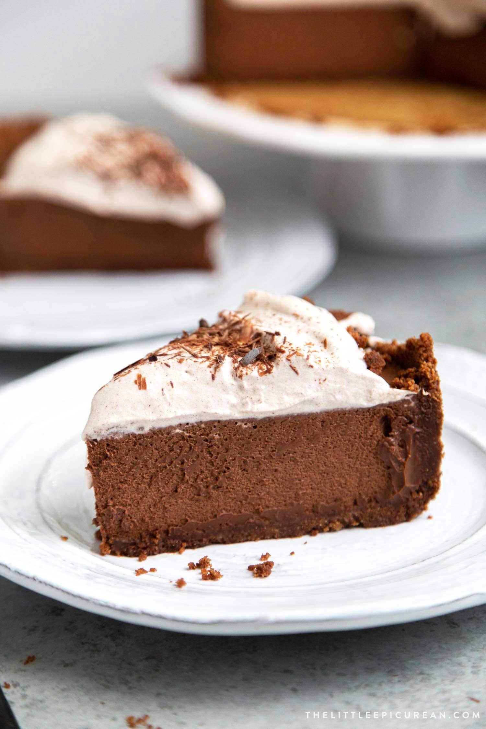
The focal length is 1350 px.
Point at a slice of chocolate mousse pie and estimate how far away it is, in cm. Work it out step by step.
Location: (264, 431)
Edge pixels: (89, 466), (439, 396)
Size in the image = √((439 − 89)² + (466 − 396)²) = 357 px
Actual size ≈ 11.2 cm
Depth = focal length × actual size ÷ size in the image = 1350 × 11.2 ÷ 357 = 42.4 cm
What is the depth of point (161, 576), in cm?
40.4
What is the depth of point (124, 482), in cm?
42.1
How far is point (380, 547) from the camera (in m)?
0.42
